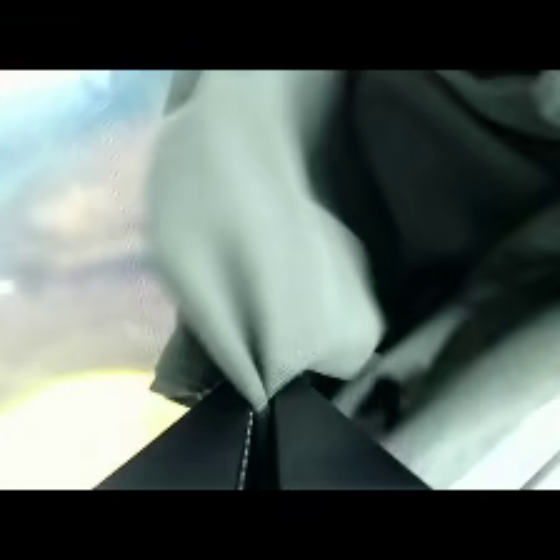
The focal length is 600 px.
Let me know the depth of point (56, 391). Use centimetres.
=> Relative to the camera, point (56, 391) sits at a depth of 23.0 cm.
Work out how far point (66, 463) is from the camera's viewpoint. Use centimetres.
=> Looking through the camera, point (66, 463) is about 23.5 cm away.
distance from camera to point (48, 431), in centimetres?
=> Point (48, 431) lies at roughly 23.1 cm from the camera.
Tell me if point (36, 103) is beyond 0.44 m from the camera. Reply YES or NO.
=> NO.
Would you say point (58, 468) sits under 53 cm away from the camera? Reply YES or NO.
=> YES.
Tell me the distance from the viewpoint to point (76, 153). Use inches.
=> Seen from the camera, point (76, 153) lies at a depth of 8.7 in.
